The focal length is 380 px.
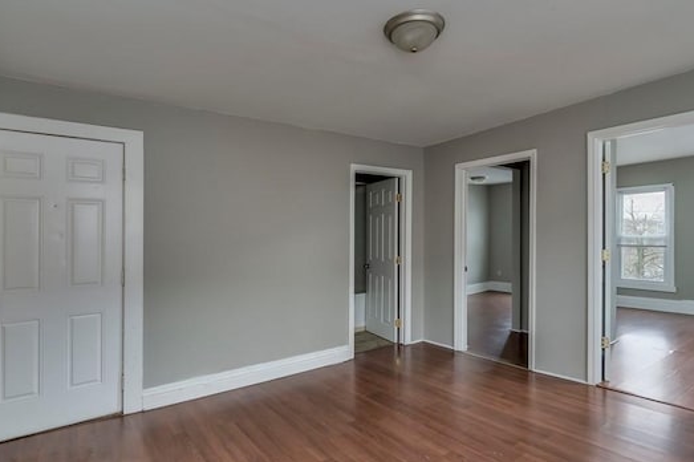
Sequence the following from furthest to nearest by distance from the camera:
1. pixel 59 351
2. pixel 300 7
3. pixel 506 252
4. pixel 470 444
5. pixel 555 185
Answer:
pixel 506 252
pixel 555 185
pixel 59 351
pixel 470 444
pixel 300 7

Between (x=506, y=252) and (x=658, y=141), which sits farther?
(x=506, y=252)

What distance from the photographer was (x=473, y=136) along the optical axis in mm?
4146

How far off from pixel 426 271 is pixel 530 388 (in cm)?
185

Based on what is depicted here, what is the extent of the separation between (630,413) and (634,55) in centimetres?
249

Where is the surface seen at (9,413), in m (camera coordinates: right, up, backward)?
(-2.23, -1.22, -2.60)

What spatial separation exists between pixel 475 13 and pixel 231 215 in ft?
8.11

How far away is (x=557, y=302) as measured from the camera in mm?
3375

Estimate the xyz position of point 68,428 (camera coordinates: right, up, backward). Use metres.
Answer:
(-1.96, -1.40, -2.74)

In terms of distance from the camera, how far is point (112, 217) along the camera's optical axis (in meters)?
2.96

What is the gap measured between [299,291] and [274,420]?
51.3 inches

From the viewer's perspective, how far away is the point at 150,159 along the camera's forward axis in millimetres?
3108

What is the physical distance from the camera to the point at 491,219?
9.22m

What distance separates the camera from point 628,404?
2.77 m

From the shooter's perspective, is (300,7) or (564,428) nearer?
(300,7)

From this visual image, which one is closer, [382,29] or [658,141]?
[382,29]

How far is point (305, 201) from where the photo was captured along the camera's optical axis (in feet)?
12.6

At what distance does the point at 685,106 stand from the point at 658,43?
0.77 metres

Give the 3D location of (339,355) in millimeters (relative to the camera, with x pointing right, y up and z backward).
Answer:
(-75, -1330, -3996)

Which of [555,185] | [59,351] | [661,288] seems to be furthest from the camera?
[661,288]

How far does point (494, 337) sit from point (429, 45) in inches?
154

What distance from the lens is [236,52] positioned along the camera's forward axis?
7.71 feet

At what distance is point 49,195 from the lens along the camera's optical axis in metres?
2.77
